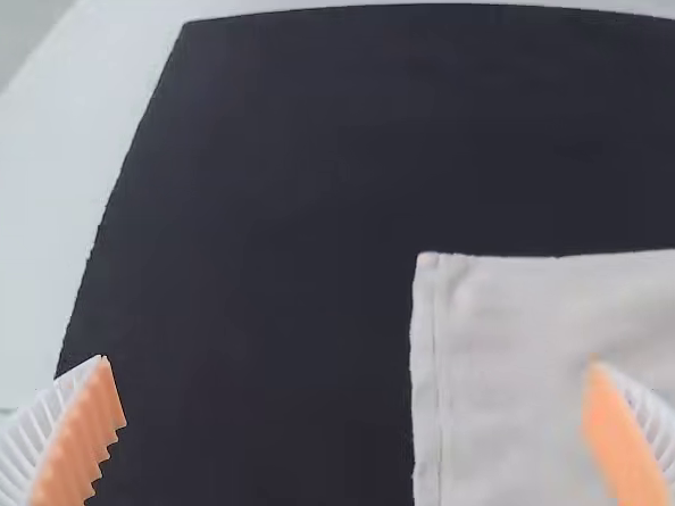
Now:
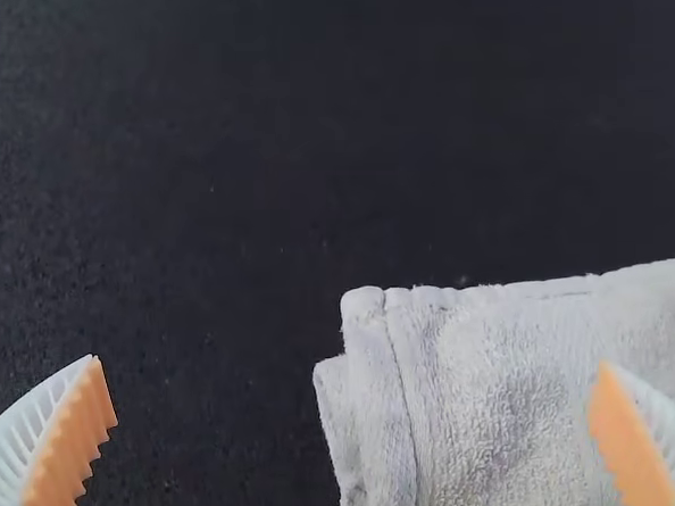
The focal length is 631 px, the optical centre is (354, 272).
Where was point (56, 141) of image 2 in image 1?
[248, 375]
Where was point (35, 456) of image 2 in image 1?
on the gripper
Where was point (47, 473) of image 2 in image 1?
on the gripper
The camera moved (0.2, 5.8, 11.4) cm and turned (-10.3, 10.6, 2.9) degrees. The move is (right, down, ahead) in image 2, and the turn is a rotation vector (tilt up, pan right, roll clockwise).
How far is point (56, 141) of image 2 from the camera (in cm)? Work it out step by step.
In image 1: (248, 375)
Lens distortion: too large to triangulate
Depth by eye ≈ 23.9 cm
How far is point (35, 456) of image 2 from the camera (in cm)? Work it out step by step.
In image 1: it moves with the camera, so can't triangulate
Depth by eye ≈ 9.0 cm
